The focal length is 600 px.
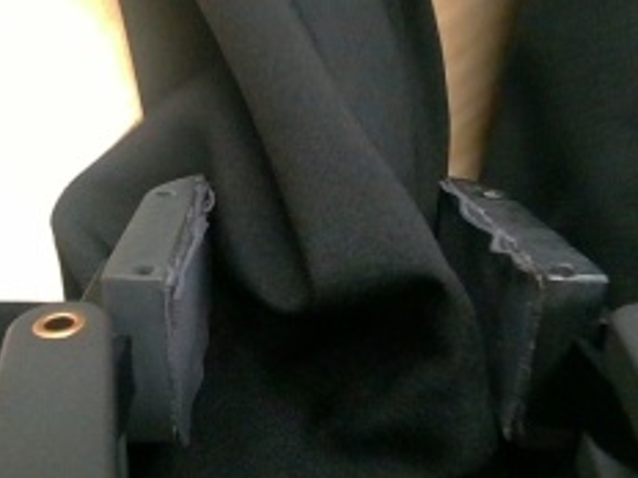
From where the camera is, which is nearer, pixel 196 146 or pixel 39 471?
pixel 39 471

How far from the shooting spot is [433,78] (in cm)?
16.8

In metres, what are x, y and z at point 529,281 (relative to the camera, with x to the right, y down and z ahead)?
(0.027, 0.006, 0.082)

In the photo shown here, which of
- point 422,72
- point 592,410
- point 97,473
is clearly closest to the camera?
point 97,473

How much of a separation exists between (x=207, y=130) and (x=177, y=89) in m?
0.012

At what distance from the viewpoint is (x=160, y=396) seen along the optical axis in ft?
0.264

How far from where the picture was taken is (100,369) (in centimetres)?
6.6

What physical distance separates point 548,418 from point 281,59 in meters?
0.083

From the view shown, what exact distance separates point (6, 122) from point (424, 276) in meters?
0.091

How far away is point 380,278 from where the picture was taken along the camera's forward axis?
4.08 inches

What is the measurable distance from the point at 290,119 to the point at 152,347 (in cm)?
5.9

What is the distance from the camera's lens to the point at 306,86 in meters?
0.122

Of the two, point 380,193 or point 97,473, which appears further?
point 380,193

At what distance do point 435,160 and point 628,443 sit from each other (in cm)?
10.2

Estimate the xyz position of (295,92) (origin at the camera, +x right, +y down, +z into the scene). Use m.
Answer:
(-0.005, -0.030, 0.121)

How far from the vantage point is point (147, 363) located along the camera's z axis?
0.079 m

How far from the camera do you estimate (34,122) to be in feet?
0.402

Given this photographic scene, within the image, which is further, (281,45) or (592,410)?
(281,45)

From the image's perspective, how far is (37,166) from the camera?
0.114 m

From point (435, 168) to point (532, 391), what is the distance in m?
0.085

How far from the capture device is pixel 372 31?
0.164 m

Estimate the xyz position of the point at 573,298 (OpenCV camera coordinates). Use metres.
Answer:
(0.032, 0.007, 0.078)

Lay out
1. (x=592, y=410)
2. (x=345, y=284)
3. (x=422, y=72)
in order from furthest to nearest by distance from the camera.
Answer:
1. (x=422, y=72)
2. (x=345, y=284)
3. (x=592, y=410)
